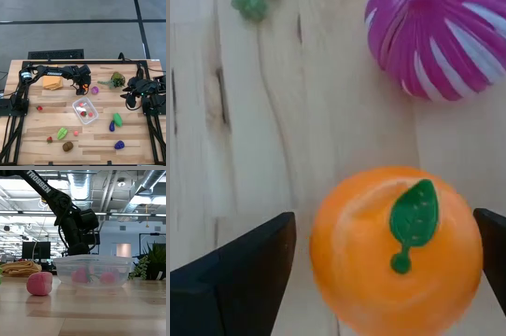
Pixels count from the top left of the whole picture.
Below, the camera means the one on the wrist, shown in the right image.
I need the distance between the fingertips and the orange toy fruit @ (396, 248). Give it in metres. Return JSON.
Answer:
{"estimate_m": 0.028}
